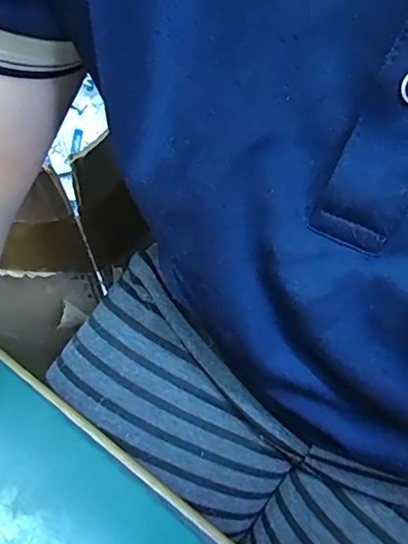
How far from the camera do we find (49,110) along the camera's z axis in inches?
9.41

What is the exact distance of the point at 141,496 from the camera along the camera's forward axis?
18.9 centimetres

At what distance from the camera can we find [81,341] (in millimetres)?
398

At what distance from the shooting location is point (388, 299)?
0.574 ft

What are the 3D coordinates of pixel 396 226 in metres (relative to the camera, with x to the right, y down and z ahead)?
(0.064, -0.015, 0.171)

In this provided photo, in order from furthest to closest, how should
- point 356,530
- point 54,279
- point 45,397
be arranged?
point 54,279 > point 356,530 > point 45,397

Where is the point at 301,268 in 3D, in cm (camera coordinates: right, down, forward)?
(3.6, -0.1, 18.9)

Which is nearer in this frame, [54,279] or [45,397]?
[45,397]

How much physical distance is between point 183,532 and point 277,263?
0.11 meters

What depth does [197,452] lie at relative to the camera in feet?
1.14

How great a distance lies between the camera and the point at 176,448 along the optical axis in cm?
34.7

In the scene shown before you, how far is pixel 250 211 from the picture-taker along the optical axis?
183mm

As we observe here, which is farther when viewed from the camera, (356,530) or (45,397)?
(356,530)

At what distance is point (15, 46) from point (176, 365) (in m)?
0.23

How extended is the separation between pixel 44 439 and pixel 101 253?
0.922ft

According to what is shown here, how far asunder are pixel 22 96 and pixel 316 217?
0.464 ft

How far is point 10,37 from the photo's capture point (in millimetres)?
202

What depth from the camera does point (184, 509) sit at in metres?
0.19

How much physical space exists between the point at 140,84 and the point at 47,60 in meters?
0.06

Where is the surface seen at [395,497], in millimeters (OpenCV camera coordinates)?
(116, 137, 303)

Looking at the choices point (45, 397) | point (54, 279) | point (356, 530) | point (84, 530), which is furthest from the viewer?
point (54, 279)
